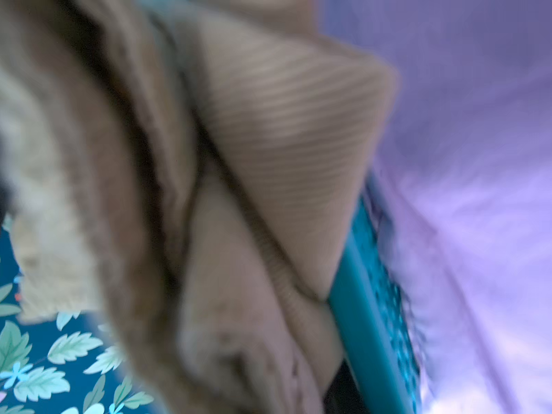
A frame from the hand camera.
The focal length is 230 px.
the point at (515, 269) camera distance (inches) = 4
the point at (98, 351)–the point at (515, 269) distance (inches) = 24
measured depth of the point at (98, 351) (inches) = 18
